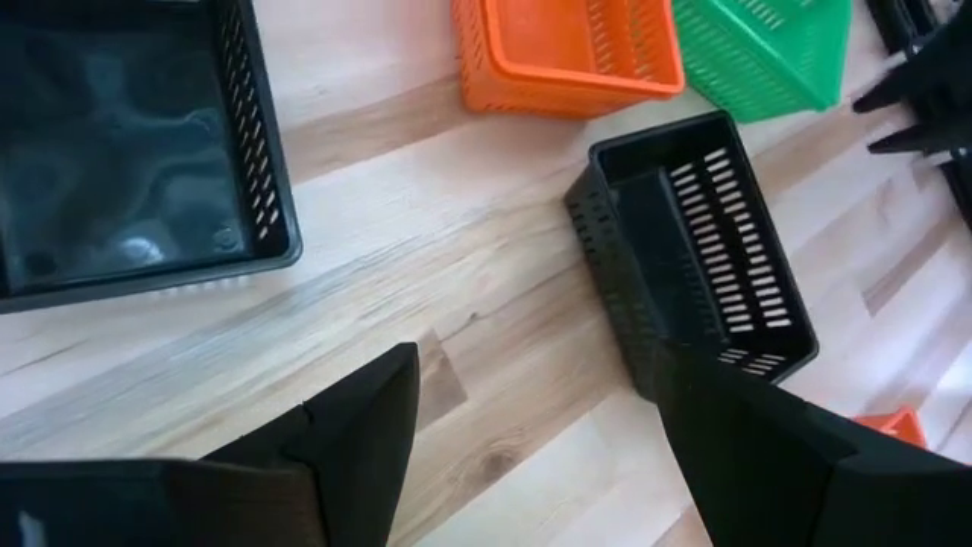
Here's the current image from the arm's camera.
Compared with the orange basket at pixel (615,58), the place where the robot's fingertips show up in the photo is lower.
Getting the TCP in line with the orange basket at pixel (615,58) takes 6.7cm right and 8.0cm up.
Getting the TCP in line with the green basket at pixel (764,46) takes 16.1cm right and 8.8cm up.
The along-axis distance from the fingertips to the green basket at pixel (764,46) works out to 24.1cm.
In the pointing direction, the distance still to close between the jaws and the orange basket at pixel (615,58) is 23.7cm.
